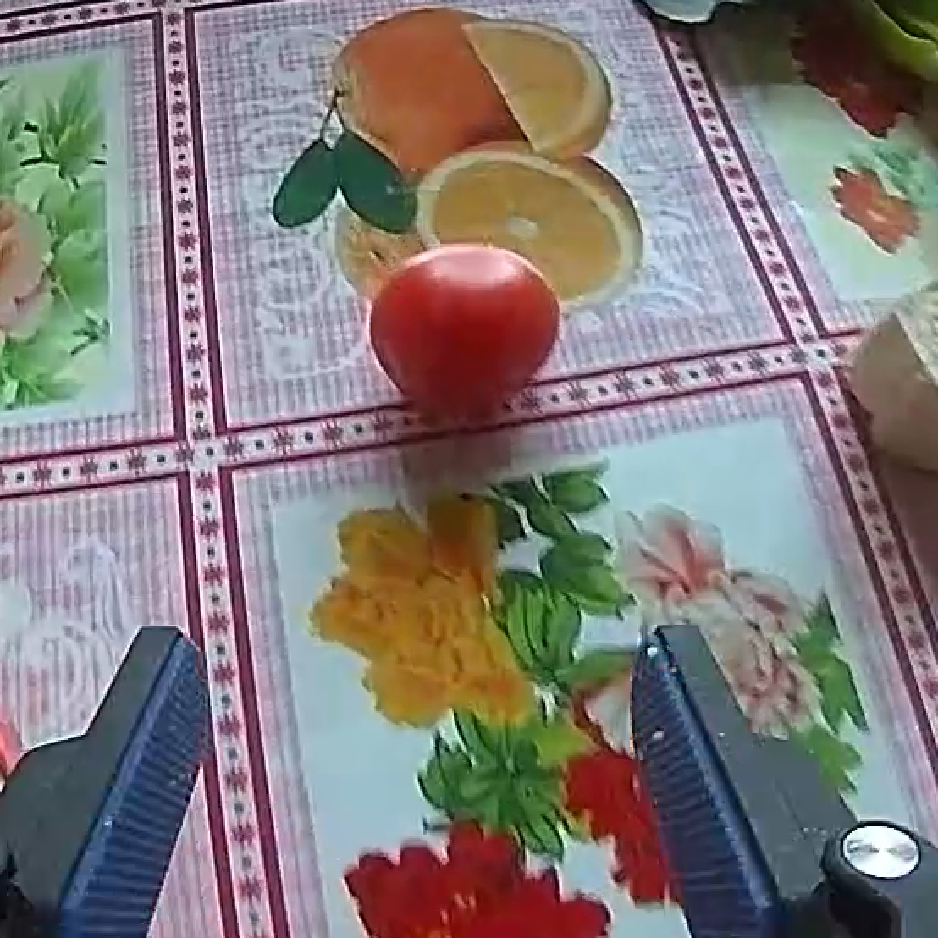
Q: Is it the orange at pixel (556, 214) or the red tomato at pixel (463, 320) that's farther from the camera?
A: the orange
